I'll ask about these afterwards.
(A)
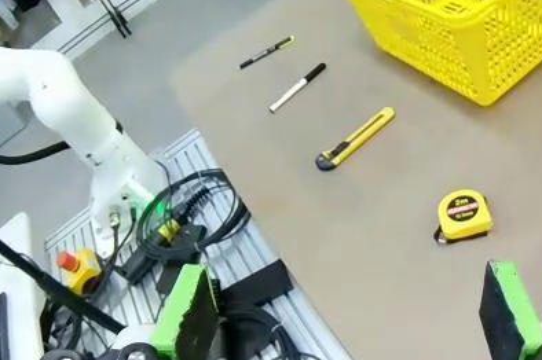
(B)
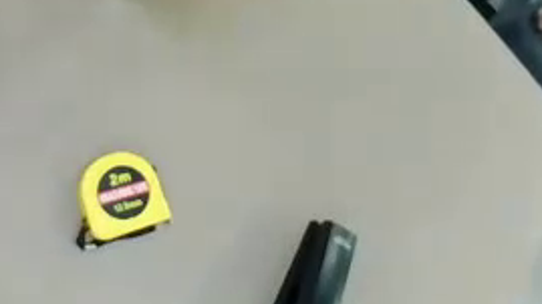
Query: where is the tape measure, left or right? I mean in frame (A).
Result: Right
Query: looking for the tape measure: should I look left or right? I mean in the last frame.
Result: Left
